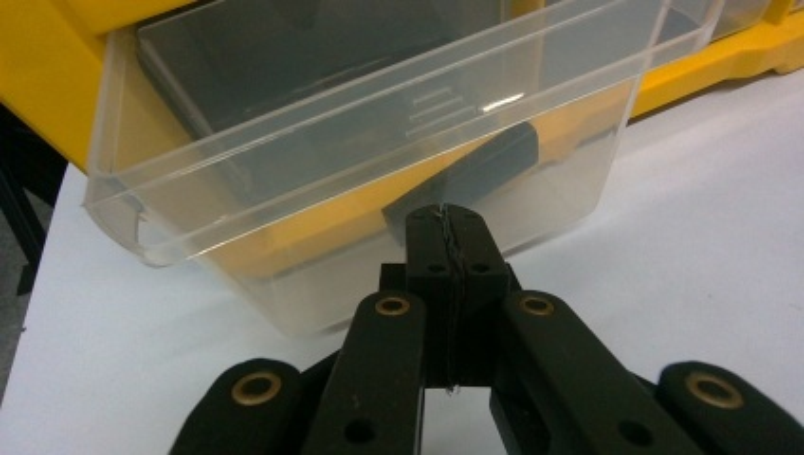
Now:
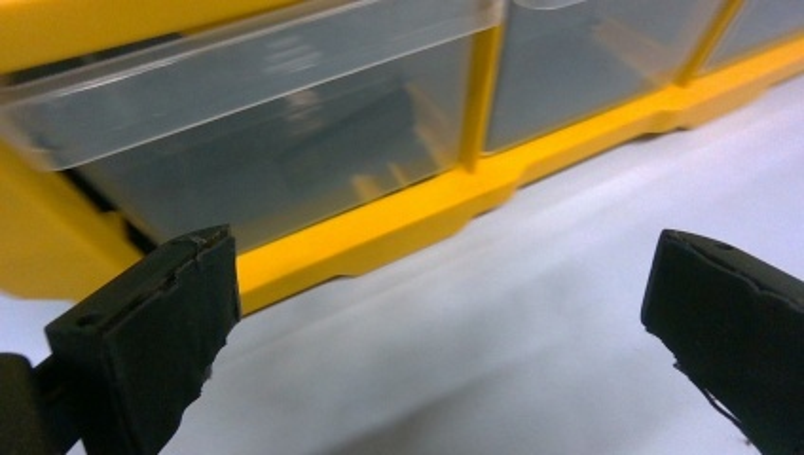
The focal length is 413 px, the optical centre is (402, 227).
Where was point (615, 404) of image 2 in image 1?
[685, 343]
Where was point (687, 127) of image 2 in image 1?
[779, 71]
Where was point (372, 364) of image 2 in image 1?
hidden
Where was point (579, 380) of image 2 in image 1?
[645, 319]
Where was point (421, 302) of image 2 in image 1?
hidden
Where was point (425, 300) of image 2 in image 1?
hidden
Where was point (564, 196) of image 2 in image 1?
[633, 147]
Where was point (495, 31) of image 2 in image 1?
out of view
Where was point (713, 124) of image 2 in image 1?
out of view
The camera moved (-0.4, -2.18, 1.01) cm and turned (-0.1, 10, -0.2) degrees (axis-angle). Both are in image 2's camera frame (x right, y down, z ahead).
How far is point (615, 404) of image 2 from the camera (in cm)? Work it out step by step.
In image 1: (685, 343)
Lens distortion: small
With the camera's turn undone = (685, 343) rotated by (0.1, -10, 0.2) degrees = (589, 332)
Disparity in y = 332 − 404 = -72 px
Pixels from centre = 332 − 227 = 105 px
Depth = (focal length × move down − pixels from centre × move ahead) / disparity = (413 × (-2.18) − 105 × 1.01) / (-72) = (-900.34 − 106.05) / (-72) = -1006.39 / (-72) = 14.0 cm
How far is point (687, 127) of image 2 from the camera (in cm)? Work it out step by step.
In image 1: (779, 71)
Lens distortion: small
With the camera's turn undone = (779, 71) rotated by (0.1, -10, 0.2) degrees = (665, 91)
Disparity in y = 91 − 127 = -36 px
Pixels from centre = 91 − 227 = -136 px
Depth = (focal length × move down − pixels from centre × move ahead) / disparity = (413 × (-2.18) − (-136) × 1.01) / (-36) = (-900.34 − (-137.36)) / (-36) = -762.98 / (-36) = 21.2 cm
